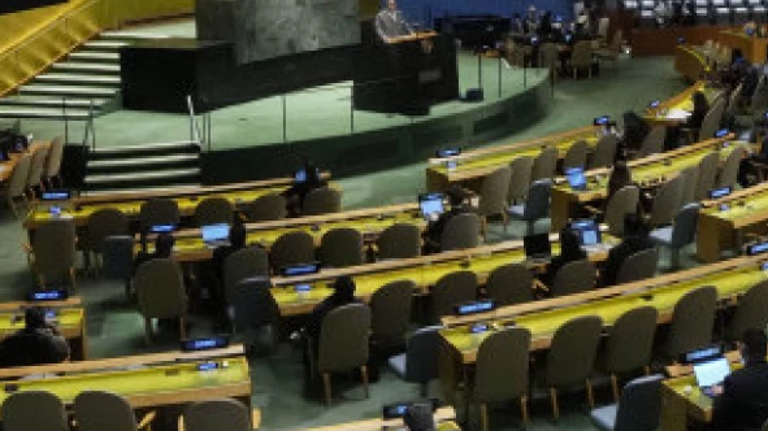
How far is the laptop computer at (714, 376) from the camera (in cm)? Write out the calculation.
Edge pixels: (713, 359), (713, 395)
Physical size ≈ 22.0 cm
Size in the image = 395 - 359 = 36 px
Focal length ≈ 1350 px
Depth = focal length · physical size / size in the image = 1350 · 22.0 / 36 = 825.0 cm
